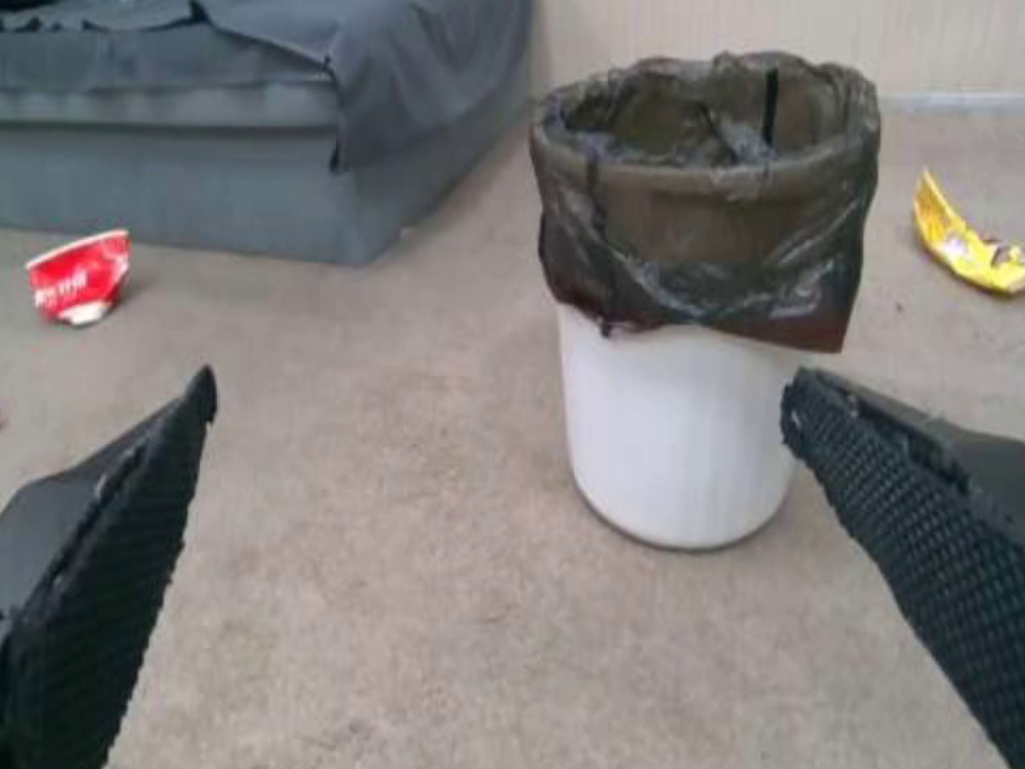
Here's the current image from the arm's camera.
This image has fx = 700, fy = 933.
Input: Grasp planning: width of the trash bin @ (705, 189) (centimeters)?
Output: 22 centimeters
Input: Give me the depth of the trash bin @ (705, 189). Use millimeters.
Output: 481 millimeters
